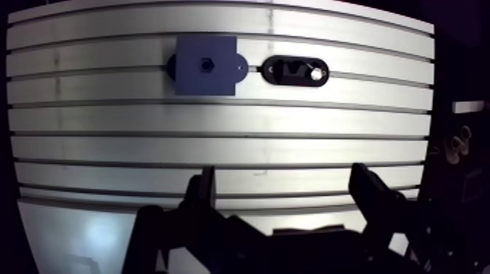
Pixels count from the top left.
> What distance is there between the bolt at (316, 72) and the black holder at (294, 71)?
1. 9cm
2. 5cm
3. 2cm
4. 3cm
4.
> Check the length of the black holder.
1. 11cm
2. 22cm
1.
> Looking at this photo, what's the depth of the bolt?
1. 25cm
2. 36cm
2.
> Along the viewing direction, how far away is the black holder?
1. 69cm
2. 38cm
3. 21cm
2.
